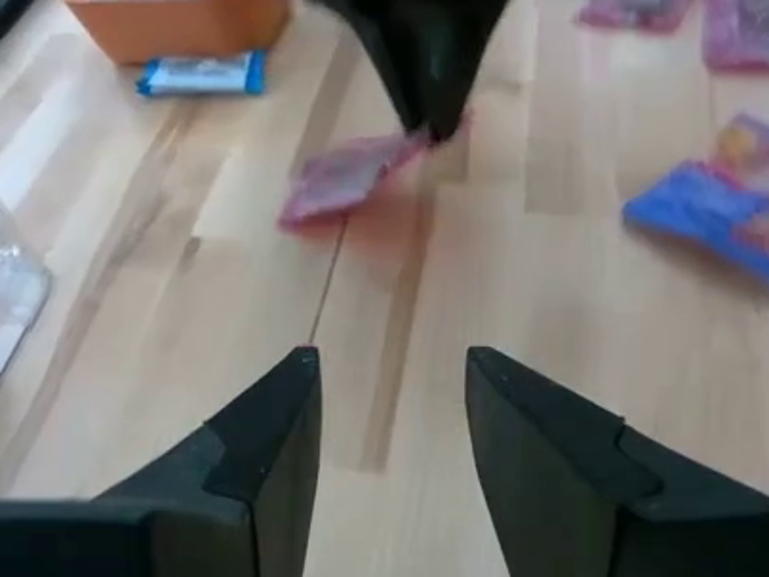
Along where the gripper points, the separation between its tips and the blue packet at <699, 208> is 7 in.
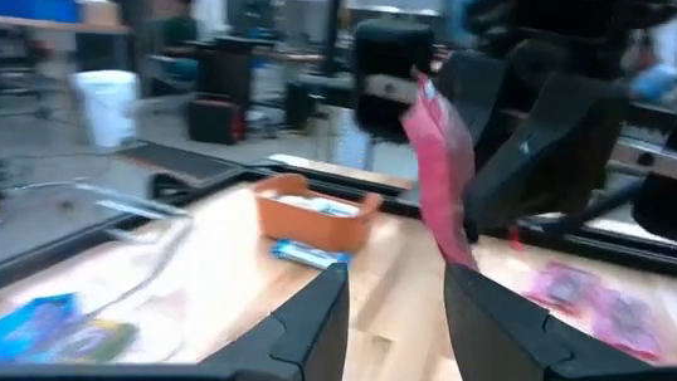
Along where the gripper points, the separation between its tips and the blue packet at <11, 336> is 6 in.
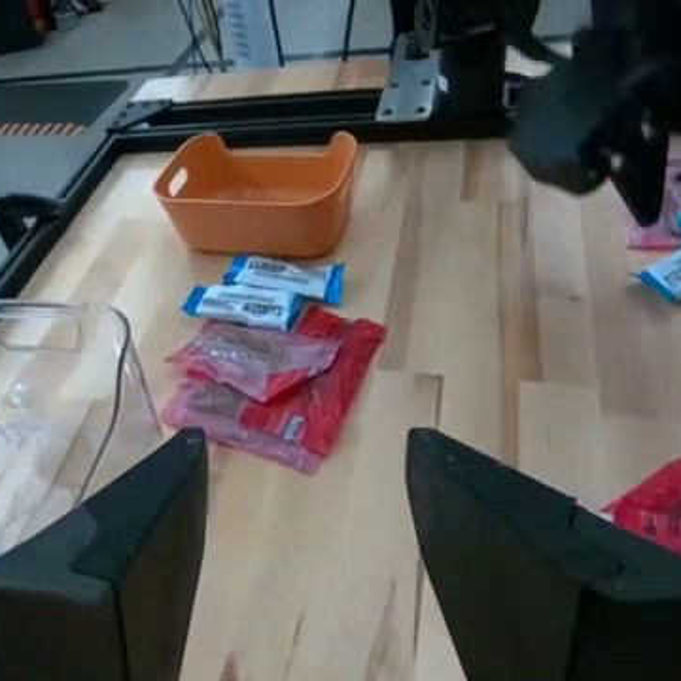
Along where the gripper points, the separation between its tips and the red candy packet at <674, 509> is 6 in.
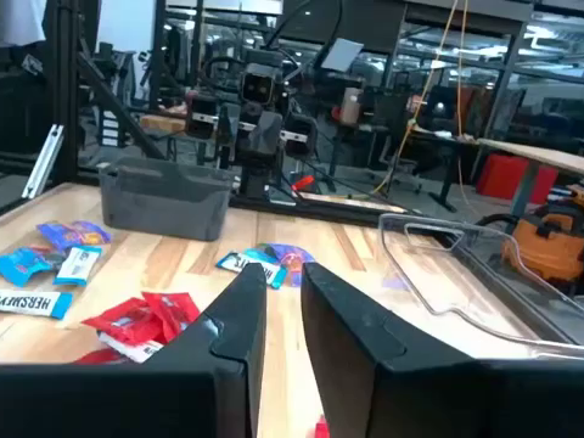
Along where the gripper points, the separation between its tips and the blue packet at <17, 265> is 11 in.
